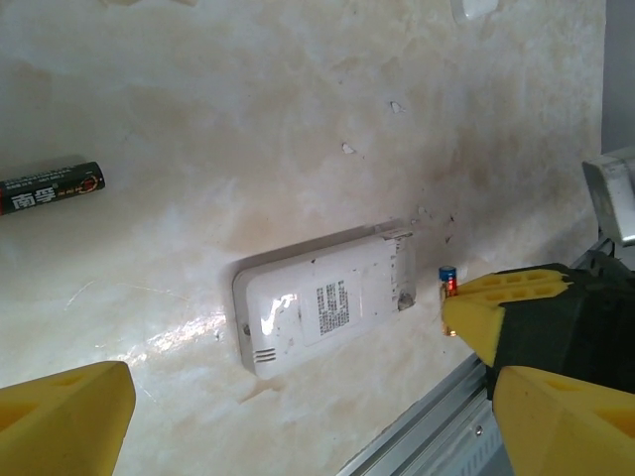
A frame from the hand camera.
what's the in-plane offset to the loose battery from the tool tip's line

left 8.7 centimetres and up 3.2 centimetres

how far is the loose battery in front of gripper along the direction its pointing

5.1 centimetres

